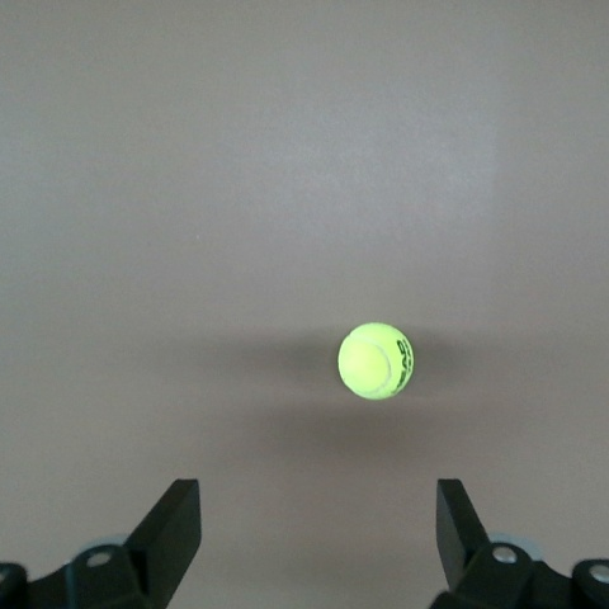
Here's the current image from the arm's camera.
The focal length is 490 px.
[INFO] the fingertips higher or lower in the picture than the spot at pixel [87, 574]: higher
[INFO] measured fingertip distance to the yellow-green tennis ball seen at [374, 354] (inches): 10
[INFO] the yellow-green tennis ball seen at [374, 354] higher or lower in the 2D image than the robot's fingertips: higher
